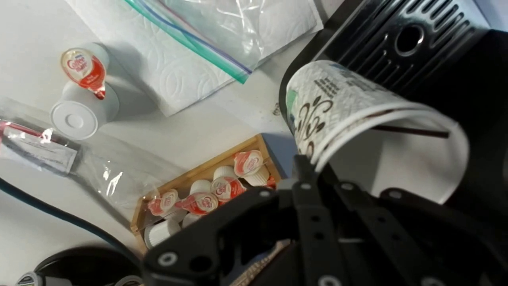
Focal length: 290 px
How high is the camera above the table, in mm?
290 mm
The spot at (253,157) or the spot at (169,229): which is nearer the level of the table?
the spot at (253,157)
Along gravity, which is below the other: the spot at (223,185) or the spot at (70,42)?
the spot at (70,42)
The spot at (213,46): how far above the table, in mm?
22 mm
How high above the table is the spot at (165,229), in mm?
54 mm
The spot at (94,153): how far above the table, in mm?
0 mm
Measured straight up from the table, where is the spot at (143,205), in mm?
17 mm
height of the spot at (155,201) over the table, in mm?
17 mm
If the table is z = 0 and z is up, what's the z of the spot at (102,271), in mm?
22 mm
